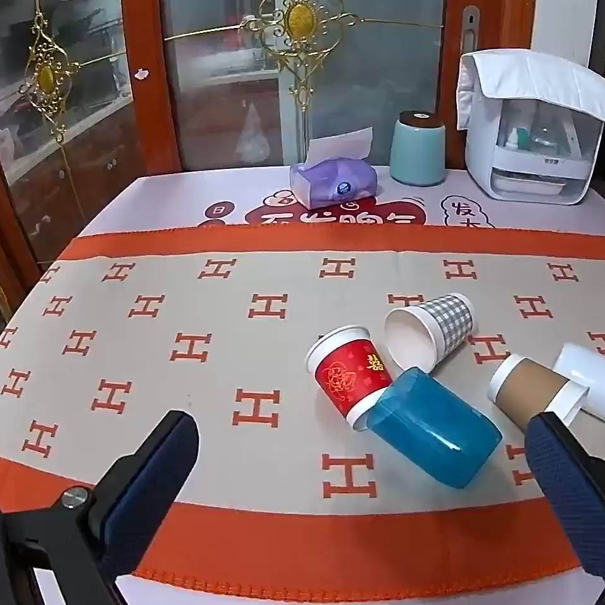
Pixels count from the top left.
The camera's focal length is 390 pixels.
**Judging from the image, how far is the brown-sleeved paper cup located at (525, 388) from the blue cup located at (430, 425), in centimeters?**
Roughly 10.1 cm

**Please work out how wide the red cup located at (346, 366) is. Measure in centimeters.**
Roughly 5.8 cm

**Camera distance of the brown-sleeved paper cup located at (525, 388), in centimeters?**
Roughly 32.5 cm

